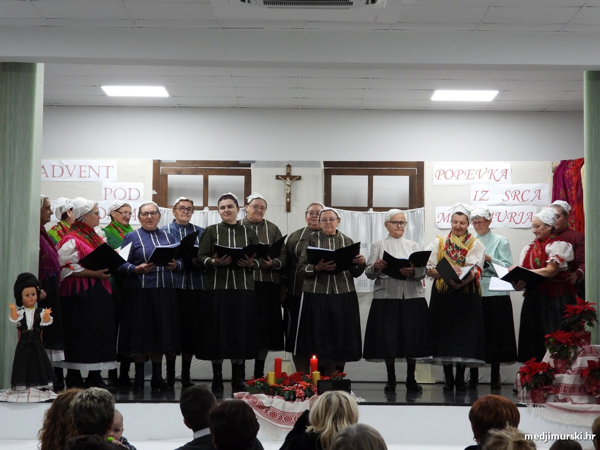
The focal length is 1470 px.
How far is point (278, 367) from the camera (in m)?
11.43
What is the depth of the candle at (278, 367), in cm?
1145.5
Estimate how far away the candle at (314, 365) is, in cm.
1145.5
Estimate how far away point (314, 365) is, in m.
11.43
